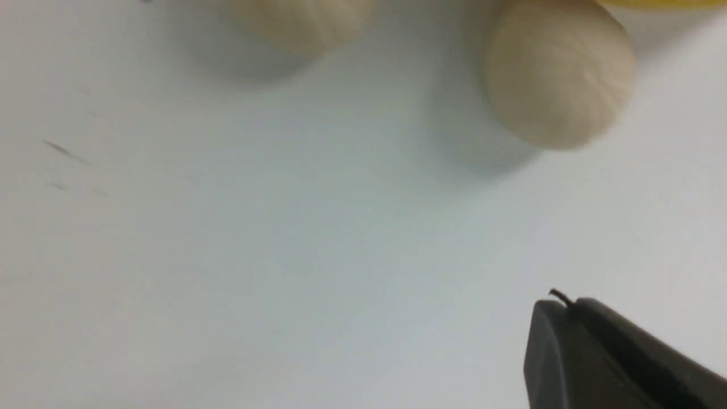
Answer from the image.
**Question:** How far apart are the surface at x=651, y=45 and the surface at x=519, y=34 in real space, point to point? Measure in centimeters.
**Answer:** 6.9 centimetres

**Question:** How do the surface at x=397, y=220 and the surface at x=519, y=34 compare, which is closer to the camera?
**Answer:** the surface at x=519, y=34

**Question:** I'm wondering how far the surface at x=334, y=163 is from the surface at x=397, y=220. Measure in centimeters.
**Answer:** 3.4 centimetres

**Question:** What is the depth value of the surface at x=100, y=23? Measure in centimeters.
**Answer:** 17.8 centimetres

**Question:** Need depth of the surface at x=651, y=45 from the camera. Measure in centimeters.
**Answer:** 20.8 centimetres

**Question:** depth of the surface at x=348, y=180
Measure in centimeters.
**Answer:** 20.2 centimetres

**Question:** Judging from the image, how far is the surface at x=100, y=23 from the surface at x=516, y=190? Measure in centimeters.
**Answer:** 16.7 centimetres

**Question:** How much distance separates the camera from the surface at x=516, y=190? Measure in centimeters.
**Answer:** 21.3 centimetres

